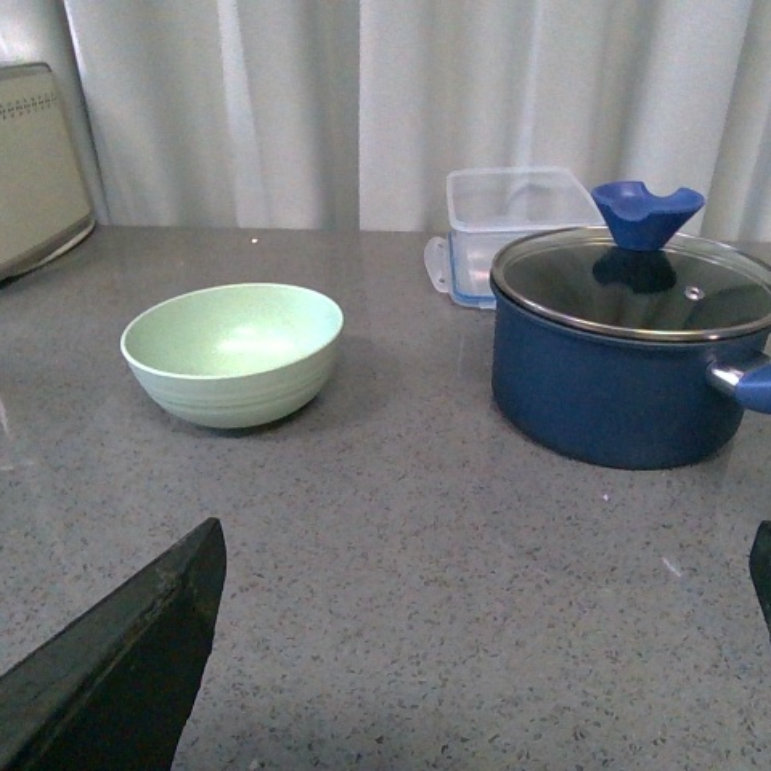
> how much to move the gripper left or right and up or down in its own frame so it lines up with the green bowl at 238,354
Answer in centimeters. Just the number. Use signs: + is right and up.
[-13.8, -13.1]
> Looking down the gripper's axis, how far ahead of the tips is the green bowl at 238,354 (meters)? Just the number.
0.325
